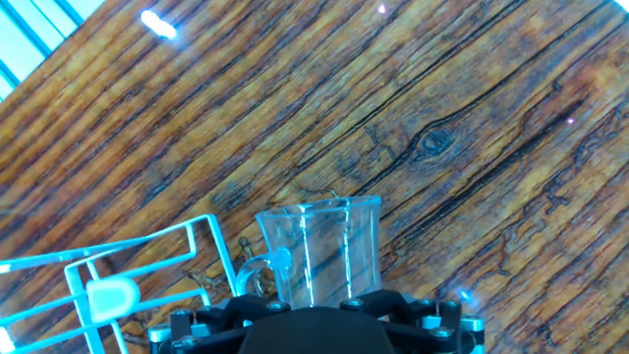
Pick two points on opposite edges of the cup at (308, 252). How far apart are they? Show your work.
True size: about 9.5 cm
Edge pixels: (258, 255), (378, 249)
Size in pixels = sqrt((378 - 258)^2 + (255 - 249)^2) = 120 px
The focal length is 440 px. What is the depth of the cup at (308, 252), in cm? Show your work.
Depth = focal length * true size / size in pixels = 440 * 9.5 / 120 = 34.8 cm
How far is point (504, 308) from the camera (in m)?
0.35
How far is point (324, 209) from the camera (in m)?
0.35
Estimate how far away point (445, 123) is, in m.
0.36
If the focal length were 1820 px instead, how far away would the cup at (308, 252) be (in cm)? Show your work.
Depth = focal length * true size / size in pixels = 1820 * 9.5 / 120 = 144.1 cm
